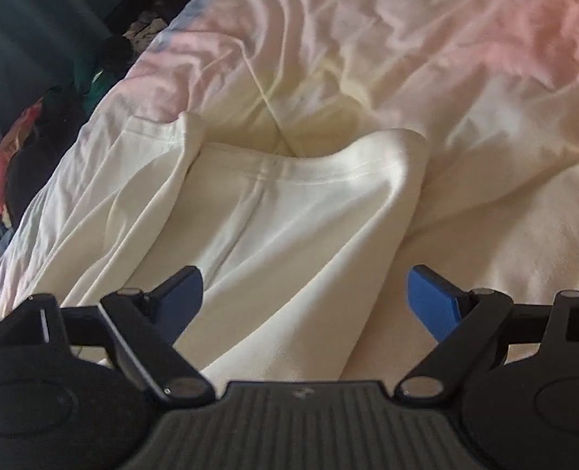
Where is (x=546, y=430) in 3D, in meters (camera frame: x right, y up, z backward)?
(0.036, -0.030, -0.045)

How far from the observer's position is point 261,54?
1.416 ft

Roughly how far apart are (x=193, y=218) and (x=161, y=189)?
1.51 inches

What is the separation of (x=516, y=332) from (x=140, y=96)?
0.58 meters

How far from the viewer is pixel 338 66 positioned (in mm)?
356

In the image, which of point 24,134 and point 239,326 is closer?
point 239,326

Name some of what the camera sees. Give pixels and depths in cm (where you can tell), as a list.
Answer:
- shorts (299, 219): 27.3 cm
- pastel tie-dye cover (488, 19)

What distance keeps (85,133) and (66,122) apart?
53.6 centimetres

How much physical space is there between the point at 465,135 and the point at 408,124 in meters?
0.05

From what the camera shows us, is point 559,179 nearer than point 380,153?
Yes

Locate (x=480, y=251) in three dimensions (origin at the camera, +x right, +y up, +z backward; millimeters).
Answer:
(104, -11, -206)

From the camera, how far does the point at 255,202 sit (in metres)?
0.31

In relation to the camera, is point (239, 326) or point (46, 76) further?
point (46, 76)

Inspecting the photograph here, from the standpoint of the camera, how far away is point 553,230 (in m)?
0.18

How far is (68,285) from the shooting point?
0.39 metres

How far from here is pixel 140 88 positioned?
55.7 cm

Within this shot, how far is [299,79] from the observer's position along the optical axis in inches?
14.95

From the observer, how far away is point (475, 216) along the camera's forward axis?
0.22 m
